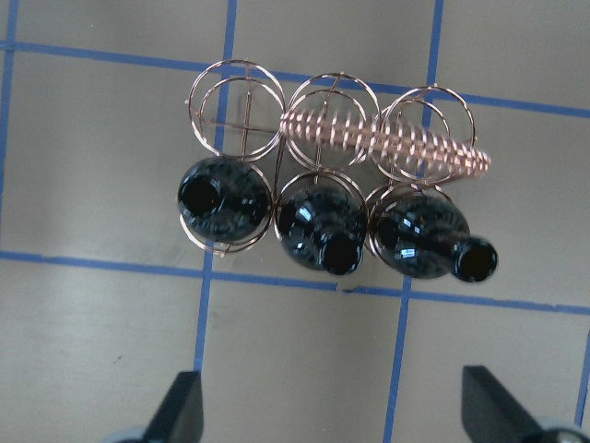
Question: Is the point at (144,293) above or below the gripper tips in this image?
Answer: above

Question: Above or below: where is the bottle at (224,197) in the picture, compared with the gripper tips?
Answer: above

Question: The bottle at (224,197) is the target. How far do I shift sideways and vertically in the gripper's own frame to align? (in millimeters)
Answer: left by 53 millimeters, up by 64 millimeters

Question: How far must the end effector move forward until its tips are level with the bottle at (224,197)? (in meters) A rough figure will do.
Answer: about 0.09 meters

